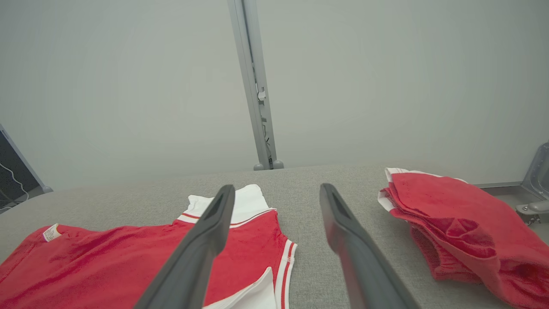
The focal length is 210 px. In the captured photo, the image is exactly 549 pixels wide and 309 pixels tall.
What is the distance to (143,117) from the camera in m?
0.739

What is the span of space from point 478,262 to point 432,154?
2.329ft

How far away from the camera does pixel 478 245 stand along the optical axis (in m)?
0.170

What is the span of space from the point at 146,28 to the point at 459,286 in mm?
882

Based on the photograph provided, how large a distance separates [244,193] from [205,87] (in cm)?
46.6

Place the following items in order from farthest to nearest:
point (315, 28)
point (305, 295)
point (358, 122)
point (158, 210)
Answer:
1. point (358, 122)
2. point (315, 28)
3. point (158, 210)
4. point (305, 295)

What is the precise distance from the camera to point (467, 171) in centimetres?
75.0

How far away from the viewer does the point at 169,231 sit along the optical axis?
0.308 metres

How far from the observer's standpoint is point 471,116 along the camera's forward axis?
65.6 centimetres

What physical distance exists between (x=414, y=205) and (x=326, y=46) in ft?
1.803

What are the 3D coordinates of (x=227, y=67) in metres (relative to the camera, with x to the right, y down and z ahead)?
(-0.140, -0.316, 0.655)

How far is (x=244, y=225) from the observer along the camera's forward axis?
0.294m

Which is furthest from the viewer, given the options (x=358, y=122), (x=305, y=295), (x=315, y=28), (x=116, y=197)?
(x=358, y=122)

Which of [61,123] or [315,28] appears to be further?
[61,123]

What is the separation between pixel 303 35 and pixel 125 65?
1.855ft

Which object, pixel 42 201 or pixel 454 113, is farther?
pixel 454 113

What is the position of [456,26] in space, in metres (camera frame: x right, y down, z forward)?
(0.504, -0.389, 0.553)

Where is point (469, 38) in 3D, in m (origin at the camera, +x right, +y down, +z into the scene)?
(0.550, -0.363, 0.561)

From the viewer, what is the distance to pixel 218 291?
0.221 metres

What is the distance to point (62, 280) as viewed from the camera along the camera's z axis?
25.6cm

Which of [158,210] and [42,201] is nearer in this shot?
[158,210]

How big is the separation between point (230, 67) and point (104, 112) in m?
0.483

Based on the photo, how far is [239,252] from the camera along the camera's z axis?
25.8 cm
